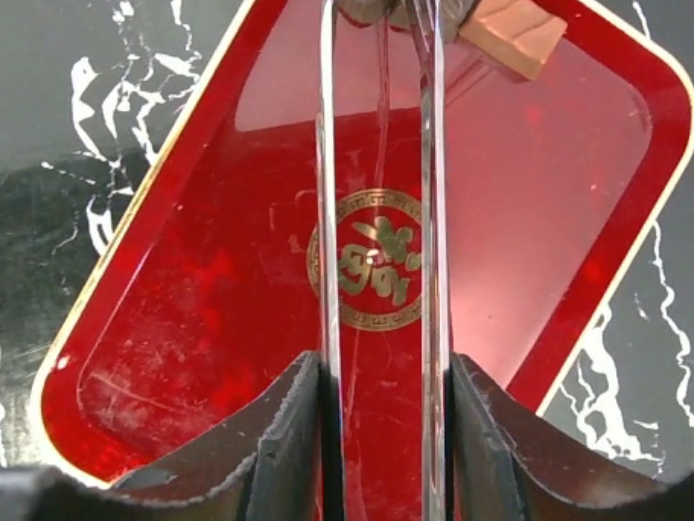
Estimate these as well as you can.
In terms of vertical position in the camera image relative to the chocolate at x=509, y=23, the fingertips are further down.
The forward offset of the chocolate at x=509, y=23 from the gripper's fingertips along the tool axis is 5.1 in.
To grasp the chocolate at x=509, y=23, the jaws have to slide right.
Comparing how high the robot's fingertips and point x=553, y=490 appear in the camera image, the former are higher.
